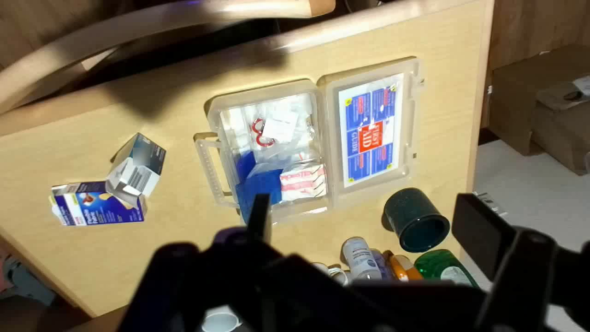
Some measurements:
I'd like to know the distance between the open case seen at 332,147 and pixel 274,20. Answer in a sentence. The vector from the open case seen at 332,147 to pixel 274,20 has a length of 22.5 cm.
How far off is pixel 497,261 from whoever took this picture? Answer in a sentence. The depth of pixel 497,261 is 12.6 cm.
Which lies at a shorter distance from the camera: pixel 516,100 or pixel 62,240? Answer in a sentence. Of pixel 516,100 and pixel 62,240, the lower depth value goes to pixel 62,240.
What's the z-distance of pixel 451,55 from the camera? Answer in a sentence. The estimated depth of pixel 451,55 from the camera is 56.6 cm.
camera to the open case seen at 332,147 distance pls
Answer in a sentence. The image puts the open case seen at 332,147 at a depth of 59.0 cm.
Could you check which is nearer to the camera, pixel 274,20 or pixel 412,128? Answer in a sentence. Looking at pixel 274,20 and pixel 412,128, the camera sits closer to pixel 274,20.
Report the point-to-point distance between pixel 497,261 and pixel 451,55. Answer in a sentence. A string stretched from pixel 497,261 to pixel 451,55 would measure 52.5 cm.
